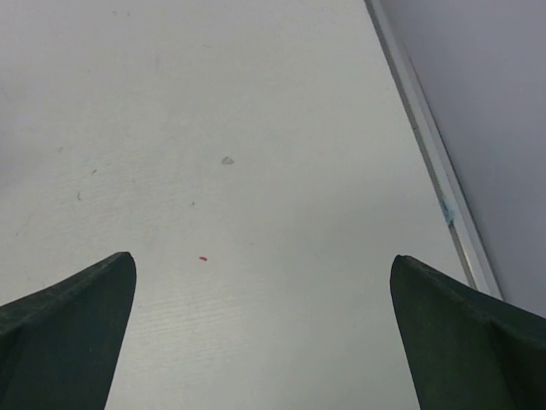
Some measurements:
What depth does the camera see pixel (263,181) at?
About 40.6 cm.
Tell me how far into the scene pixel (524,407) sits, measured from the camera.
About 7.1 cm.
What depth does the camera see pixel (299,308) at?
About 36.4 cm.
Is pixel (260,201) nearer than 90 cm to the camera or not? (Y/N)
Y.
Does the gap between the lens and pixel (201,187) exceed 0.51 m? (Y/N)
N.
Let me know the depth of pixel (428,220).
About 38.5 cm.
